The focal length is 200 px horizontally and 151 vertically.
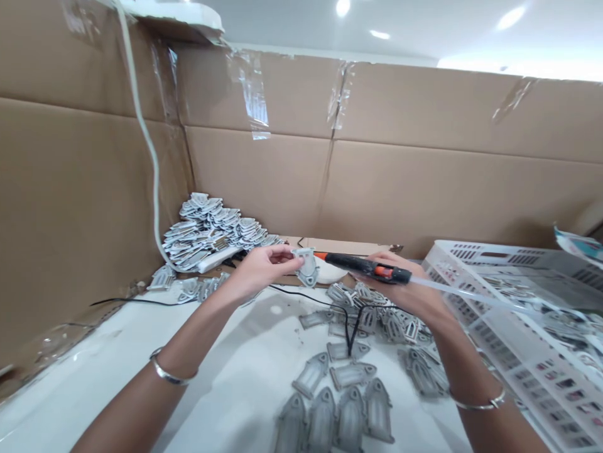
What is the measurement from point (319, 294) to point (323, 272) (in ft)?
0.23

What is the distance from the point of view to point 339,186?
0.52 m

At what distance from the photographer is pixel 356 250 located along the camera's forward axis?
2.501 feet

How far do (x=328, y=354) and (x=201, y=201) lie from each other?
1.675 feet

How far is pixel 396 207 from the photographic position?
0.55 metres

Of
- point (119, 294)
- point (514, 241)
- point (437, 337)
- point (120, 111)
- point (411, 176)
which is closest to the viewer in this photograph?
point (437, 337)

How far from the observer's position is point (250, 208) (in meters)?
0.58

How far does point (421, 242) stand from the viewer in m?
0.62

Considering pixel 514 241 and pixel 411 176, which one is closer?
pixel 411 176

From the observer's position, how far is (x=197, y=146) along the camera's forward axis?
0.49m

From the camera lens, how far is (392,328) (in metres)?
0.39

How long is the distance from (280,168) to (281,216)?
18.5 centimetres

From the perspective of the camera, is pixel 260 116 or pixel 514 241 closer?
pixel 260 116

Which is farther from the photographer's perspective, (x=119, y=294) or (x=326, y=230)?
(x=326, y=230)

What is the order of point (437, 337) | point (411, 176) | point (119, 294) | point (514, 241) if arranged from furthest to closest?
1. point (514, 241)
2. point (411, 176)
3. point (119, 294)
4. point (437, 337)

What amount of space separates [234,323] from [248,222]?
308 mm

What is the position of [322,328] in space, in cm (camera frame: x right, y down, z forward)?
(4.2, 27.5, 40.1)

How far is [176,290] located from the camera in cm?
46.2

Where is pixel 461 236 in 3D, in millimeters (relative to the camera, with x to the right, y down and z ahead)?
(490, 40, 596)

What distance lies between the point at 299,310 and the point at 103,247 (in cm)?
41.9

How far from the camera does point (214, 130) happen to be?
0.46 metres

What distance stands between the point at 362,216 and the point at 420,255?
293 mm

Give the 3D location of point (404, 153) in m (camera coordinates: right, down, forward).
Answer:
(0.245, -0.231, 0.462)
